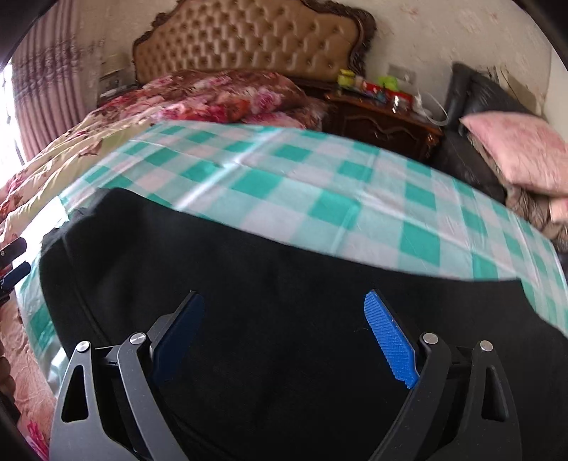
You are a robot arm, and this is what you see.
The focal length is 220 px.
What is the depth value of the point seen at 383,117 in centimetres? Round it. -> 81
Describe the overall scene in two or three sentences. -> A black garment or cloth is spread out on a green and white checked sheet in a bedroom, with black and blue gripper parts in the foreground. Behind it are floral bedding, a tufted headboard with a dark carved frame, and a wooden bedside cabinet with small items on top. A pink pillow rests on a dark seat at the right.
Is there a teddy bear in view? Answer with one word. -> No
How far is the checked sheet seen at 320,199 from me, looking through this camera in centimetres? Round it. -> 27
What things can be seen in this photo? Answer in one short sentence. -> A black cloth, a checked sheet, floral bedding, a tufted headboard, a wooden cabinet, a pink pillow, a curtain and gripper parts are in view.
